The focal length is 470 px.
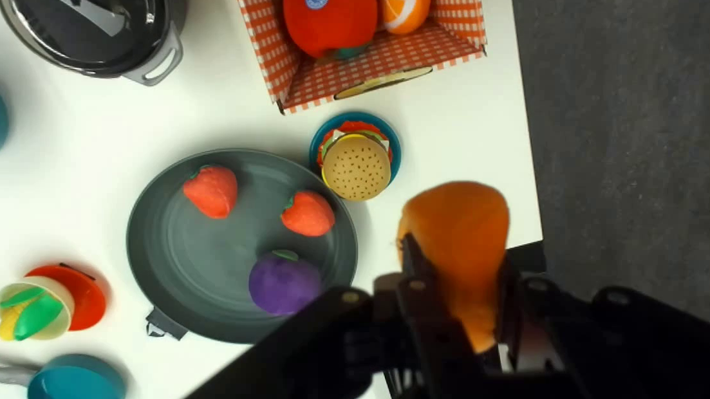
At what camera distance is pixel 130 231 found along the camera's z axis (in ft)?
1.669

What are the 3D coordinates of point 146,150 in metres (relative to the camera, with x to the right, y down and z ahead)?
(-0.222, -0.052, 0.506)

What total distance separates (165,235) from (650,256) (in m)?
1.587

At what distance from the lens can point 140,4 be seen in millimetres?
372

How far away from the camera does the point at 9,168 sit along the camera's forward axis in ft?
1.650

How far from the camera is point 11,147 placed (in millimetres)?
494

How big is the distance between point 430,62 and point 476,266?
291 mm

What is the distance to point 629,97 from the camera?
132.3 centimetres

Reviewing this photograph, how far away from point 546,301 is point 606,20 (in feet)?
4.447

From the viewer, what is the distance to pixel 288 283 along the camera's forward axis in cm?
51.3

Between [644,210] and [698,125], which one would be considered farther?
[644,210]

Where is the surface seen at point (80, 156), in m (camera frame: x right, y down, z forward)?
(-0.290, -0.046, 0.503)

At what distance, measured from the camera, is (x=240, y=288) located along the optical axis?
579 millimetres

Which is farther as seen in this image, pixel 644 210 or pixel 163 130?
pixel 644 210

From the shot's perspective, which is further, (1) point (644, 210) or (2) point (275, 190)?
(1) point (644, 210)

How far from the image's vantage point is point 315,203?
19.55 inches

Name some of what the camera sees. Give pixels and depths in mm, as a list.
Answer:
- red plushie (330,14): 386 mm
- orange plushie (461,223): 148 mm
- toy burger (356,165): 465 mm

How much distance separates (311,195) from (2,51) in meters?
0.322
